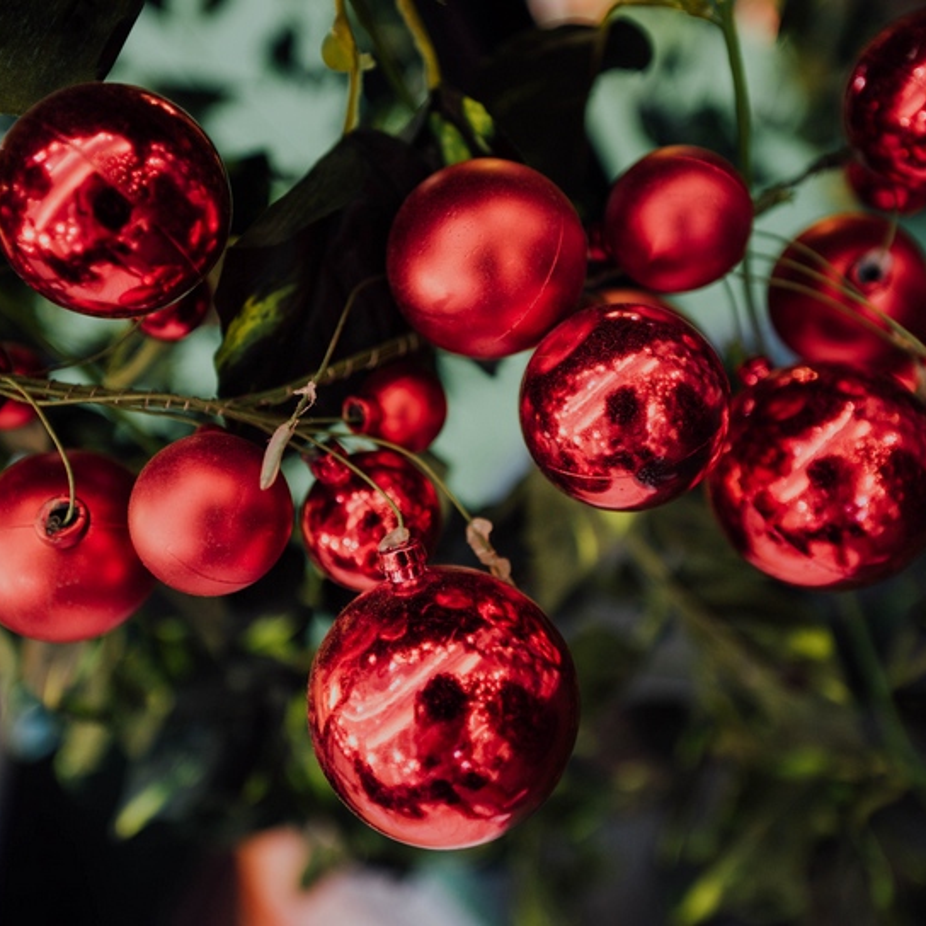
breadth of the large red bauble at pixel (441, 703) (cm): 6.2
